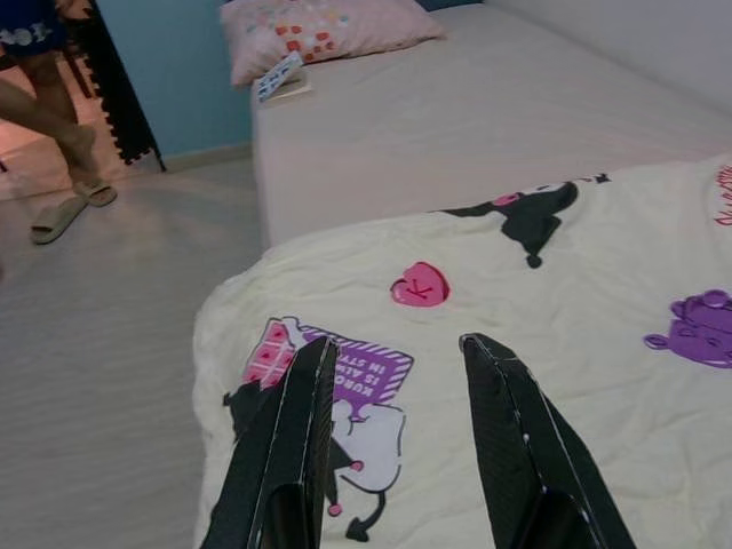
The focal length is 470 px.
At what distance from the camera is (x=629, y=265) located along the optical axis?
54.3 centimetres

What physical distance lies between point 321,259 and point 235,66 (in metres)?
0.983

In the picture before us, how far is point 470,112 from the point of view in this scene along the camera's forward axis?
984 millimetres

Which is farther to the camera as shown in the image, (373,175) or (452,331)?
(373,175)

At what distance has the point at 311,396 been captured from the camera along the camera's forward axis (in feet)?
0.278

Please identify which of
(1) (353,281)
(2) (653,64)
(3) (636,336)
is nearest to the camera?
(3) (636,336)

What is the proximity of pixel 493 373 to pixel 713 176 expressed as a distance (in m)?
0.730

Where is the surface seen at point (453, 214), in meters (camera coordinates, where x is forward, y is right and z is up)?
(0.657, 0.114, 0.084)

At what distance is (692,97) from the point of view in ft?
3.087

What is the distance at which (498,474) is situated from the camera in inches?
3.41

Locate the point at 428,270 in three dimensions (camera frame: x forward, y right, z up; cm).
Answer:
(57.4, 6.9, 0.6)

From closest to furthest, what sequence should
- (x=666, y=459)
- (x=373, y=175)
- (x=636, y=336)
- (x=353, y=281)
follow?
(x=666, y=459) < (x=636, y=336) < (x=353, y=281) < (x=373, y=175)

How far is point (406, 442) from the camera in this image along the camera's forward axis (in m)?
0.413

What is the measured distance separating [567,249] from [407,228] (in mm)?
203

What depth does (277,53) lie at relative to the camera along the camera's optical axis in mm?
1328

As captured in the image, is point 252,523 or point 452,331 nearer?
point 252,523

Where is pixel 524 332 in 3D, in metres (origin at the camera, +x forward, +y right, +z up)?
(0.493, 0.159, -0.060)

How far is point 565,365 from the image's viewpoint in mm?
459

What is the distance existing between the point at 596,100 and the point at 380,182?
51.7 centimetres

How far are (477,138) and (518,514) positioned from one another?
2.927 ft

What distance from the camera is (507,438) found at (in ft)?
0.273

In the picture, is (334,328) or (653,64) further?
(653,64)

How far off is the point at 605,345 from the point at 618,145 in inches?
20.36
